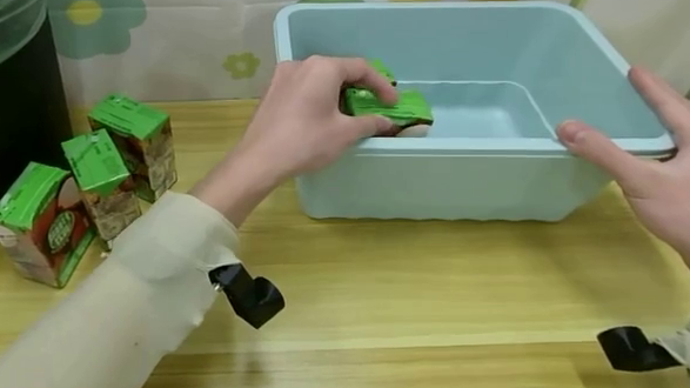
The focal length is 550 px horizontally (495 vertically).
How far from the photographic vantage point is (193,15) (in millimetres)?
527

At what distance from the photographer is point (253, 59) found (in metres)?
0.598

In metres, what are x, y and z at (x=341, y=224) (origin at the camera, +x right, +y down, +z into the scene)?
(-0.005, 0.032, 0.546)

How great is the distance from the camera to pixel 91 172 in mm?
400

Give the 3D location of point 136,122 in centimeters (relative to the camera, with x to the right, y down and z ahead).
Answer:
(-17.8, -6.6, 44.6)

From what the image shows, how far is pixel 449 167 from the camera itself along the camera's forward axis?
0.476 meters

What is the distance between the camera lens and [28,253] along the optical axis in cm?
40.6

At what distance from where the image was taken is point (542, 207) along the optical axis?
556 mm

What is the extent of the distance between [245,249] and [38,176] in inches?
7.83

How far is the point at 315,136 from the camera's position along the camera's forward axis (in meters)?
0.351

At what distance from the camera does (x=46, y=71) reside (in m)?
0.405

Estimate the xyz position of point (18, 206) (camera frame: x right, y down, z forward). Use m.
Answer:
(-0.238, 0.014, 0.369)

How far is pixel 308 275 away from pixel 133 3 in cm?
34.2

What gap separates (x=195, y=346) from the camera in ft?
1.454
